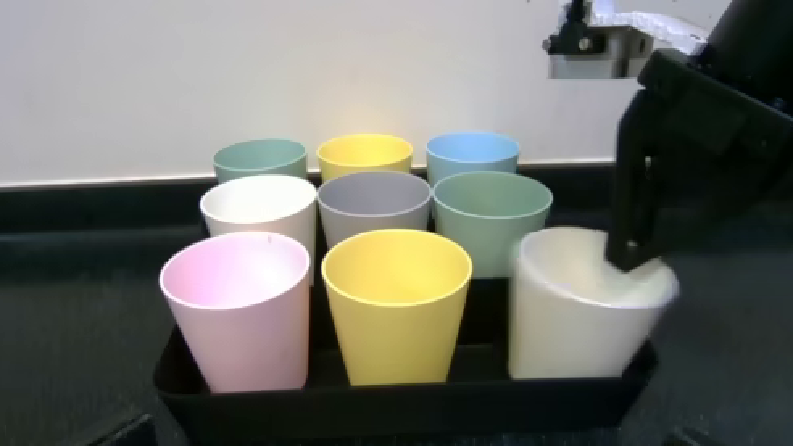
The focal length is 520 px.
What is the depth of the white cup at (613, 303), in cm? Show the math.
True span ≈ 7.5 cm
Opposite edges: (510, 303), (671, 303)
Apparent span = 671 − 510 = 161 px
Depth = focal length × true span / apparent span = 520 × 7.5 / 161 = 24.2 cm
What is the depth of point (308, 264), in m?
0.269
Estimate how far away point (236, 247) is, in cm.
29.2
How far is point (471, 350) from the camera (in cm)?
34.7
